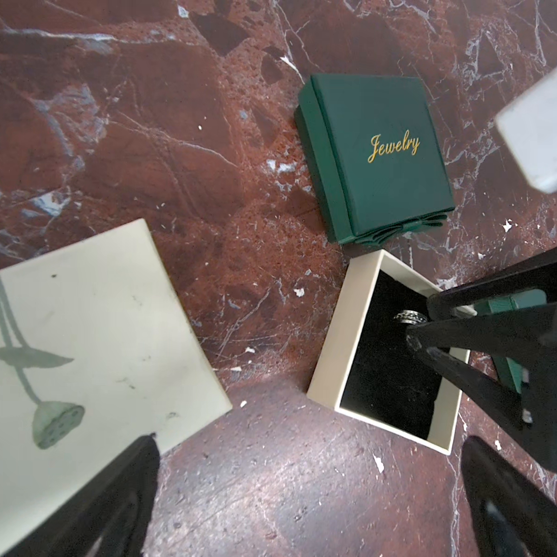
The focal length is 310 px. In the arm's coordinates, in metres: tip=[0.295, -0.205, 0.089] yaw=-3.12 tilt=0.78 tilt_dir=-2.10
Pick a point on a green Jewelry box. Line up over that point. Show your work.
Green Jewelry box: pixel (362, 117)
Going straight down, the gripper lands at: (243, 405)
Gap right in the picture ≈ 0.051 m
Gap up in the picture ≈ 0.148 m
Picture right, in the arm's axes = (cos(yaw), sin(yaw)) = (cos(-3.12), sin(-3.12)) = (-1.000, -0.022)
Picture up, in the arm's axes = (-sin(yaw), cos(yaw)) = (0.022, -1.000)
Move = gap right · picture right + gap up · picture up = 0.051 · (-1.000, -0.022) + 0.148 · (0.022, -1.000) = (-0.048, -0.149) m
Target = tip + move = (0.295, -0.205) + (-0.048, -0.149) = (0.247, -0.354) m
Length of the move = √((-0.048)² + (-0.149)²) = 0.157 m
Lined up already (within 0.02 m)? 0.157 ≥ 0.02, so no
